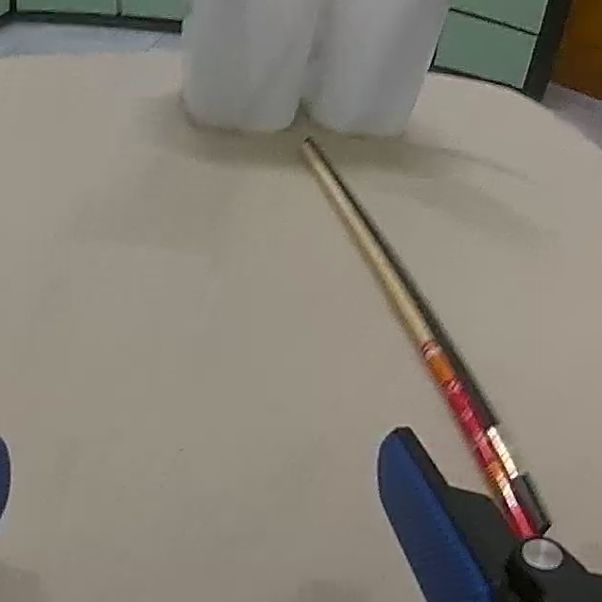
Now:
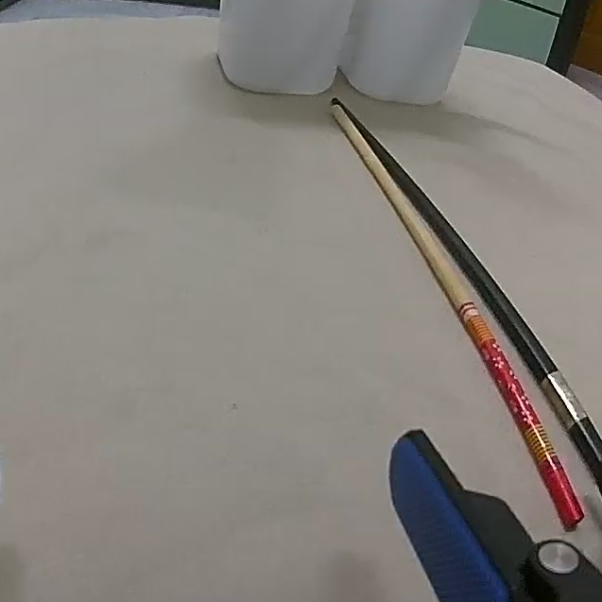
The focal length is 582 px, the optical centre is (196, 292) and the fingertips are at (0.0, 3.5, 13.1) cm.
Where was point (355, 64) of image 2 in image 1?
[318, 99]
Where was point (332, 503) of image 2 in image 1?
[304, 533]
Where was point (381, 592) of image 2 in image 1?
out of view
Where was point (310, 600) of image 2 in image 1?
out of view
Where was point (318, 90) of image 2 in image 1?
[280, 126]
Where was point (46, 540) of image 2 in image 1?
[31, 564]
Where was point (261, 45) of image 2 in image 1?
[221, 83]
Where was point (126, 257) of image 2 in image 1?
[89, 298]
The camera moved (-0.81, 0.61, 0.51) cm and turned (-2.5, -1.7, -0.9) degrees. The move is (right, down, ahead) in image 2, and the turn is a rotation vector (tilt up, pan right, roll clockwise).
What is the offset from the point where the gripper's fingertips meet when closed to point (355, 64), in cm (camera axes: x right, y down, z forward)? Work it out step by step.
In image 1: (318, 99)
Lens distortion: too large to triangulate
Depth by eye ~ 31.3 cm
Right of the camera ~ 9.3 cm
Down from the camera ~ -13.3 cm
Offset = (right, down, depth) - fingertips = (9.3, -13.3, 31.3) - (0.0, 3.5, 13.1) = (9.3, -16.8, 18.2) cm
Would closing now pinch that exact spot? no
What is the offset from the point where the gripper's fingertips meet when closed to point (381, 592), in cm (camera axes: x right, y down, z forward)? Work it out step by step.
In image 1: out of view, so can't triangulate
Depth by eye ~ 12.3 cm
Right of the camera ~ 4.5 cm
Down from the camera ~ 7.3 cm
Offset = (right, down, depth) - fingertips = (4.5, 7.3, 12.3) - (0.0, 3.5, 13.1) = (4.5, 3.8, -0.8) cm
Would closing now pinch that exact spot? no
